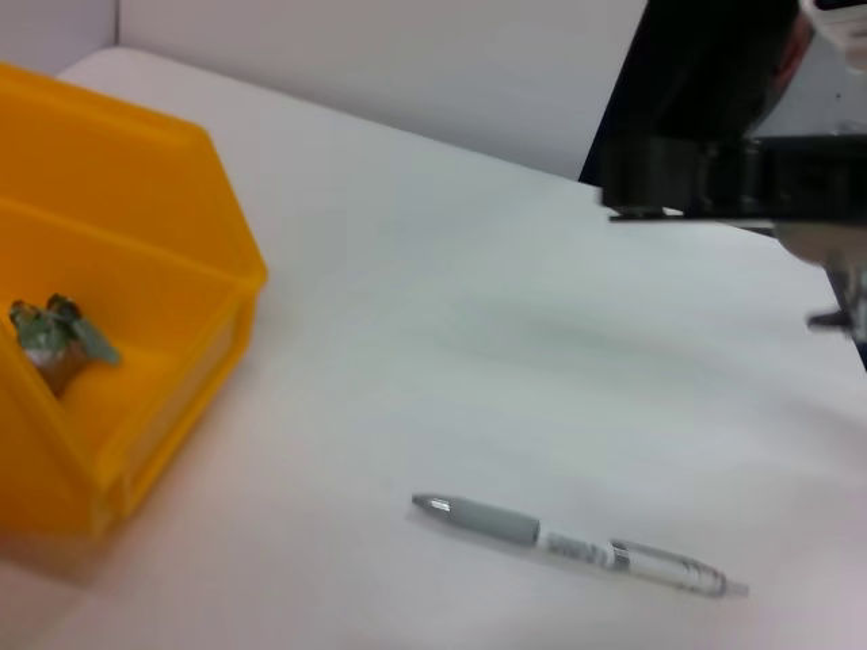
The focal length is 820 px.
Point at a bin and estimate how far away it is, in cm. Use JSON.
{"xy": [205, 271], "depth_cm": 36.8}
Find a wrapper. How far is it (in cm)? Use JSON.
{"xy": [54, 340], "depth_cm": 36.5}
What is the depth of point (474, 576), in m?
0.344
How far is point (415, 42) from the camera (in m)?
0.654
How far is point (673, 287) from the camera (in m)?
0.571
